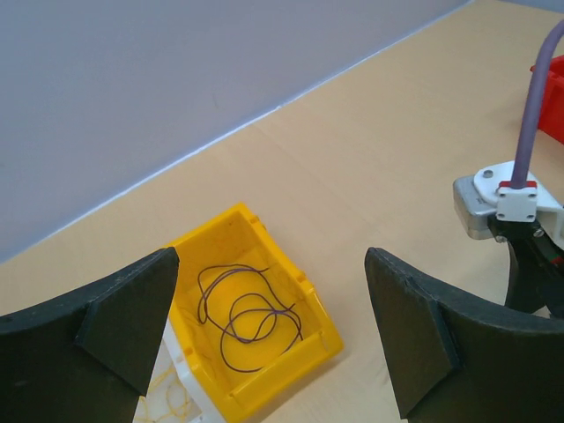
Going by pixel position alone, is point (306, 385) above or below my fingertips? below
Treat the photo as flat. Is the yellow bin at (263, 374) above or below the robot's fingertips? below
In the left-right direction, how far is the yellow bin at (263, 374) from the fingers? left by 0.012 m
